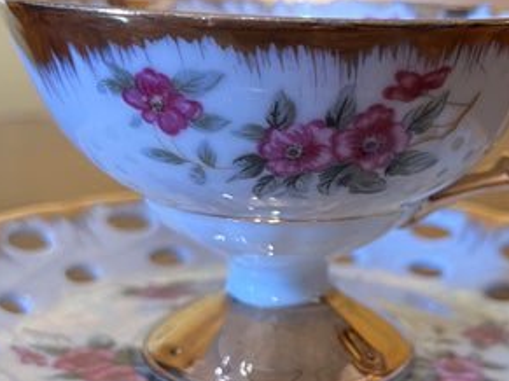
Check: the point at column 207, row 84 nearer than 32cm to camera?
Yes

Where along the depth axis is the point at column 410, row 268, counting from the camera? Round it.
Around 33cm.

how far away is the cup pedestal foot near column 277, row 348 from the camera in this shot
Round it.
26cm.

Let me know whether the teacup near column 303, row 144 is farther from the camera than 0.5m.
No

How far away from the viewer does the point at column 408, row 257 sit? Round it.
Looks like 33cm.

